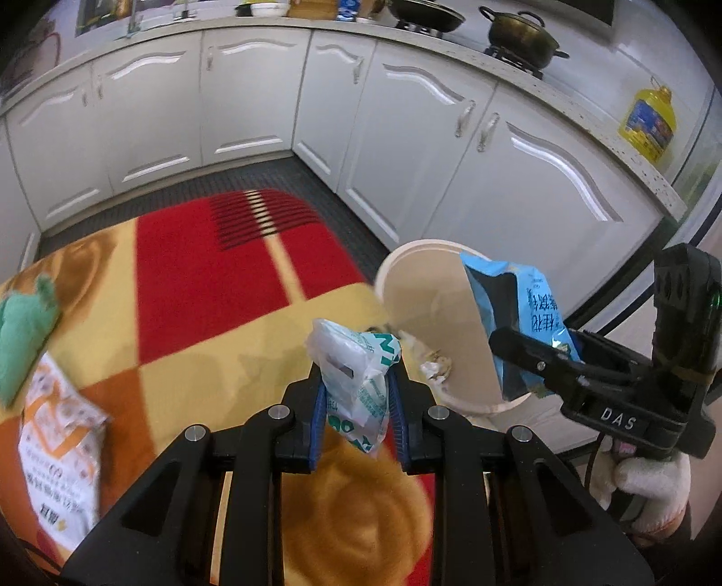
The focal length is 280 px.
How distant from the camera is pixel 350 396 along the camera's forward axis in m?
0.095

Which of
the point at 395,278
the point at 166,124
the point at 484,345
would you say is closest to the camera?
the point at 395,278

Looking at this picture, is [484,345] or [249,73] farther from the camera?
[249,73]

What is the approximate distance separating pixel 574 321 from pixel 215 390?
683 mm

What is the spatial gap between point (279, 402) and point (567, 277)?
0.603 meters

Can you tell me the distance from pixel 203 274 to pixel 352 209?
907 millimetres

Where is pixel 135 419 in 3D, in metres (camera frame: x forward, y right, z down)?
(0.122, -0.143, 0.080)

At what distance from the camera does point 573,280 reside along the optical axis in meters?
0.464

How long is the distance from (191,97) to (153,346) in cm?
114.4

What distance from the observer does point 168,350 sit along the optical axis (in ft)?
0.510

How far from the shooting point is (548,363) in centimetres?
11.9

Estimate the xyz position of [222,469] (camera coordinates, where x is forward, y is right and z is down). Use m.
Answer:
(0.061, -0.039, 0.051)

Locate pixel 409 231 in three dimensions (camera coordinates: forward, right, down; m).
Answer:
(0.845, 0.165, -0.200)

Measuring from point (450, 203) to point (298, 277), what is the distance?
0.591m

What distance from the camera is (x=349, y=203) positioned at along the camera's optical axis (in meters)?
1.038

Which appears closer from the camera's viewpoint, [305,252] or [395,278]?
[305,252]

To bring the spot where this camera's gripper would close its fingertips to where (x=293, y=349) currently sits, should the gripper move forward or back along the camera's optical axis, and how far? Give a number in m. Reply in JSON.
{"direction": "forward", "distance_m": 0.050}

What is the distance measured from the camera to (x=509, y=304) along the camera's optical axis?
0.150 meters

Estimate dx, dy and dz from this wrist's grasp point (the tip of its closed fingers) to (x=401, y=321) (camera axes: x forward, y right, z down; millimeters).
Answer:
(417, 88, 19)

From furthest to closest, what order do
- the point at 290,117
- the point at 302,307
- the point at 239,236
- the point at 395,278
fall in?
the point at 290,117, the point at 395,278, the point at 239,236, the point at 302,307

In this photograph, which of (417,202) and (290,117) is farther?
(290,117)

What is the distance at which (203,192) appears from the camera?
3.339ft

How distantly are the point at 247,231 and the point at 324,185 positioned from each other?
3.458 ft

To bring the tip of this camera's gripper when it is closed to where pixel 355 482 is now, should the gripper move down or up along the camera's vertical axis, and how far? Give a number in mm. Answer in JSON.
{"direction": "down", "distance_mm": 79}

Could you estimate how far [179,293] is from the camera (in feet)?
0.602

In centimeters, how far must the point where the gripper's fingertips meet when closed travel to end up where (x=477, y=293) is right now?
9.3

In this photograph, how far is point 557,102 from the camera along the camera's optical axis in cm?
32.0
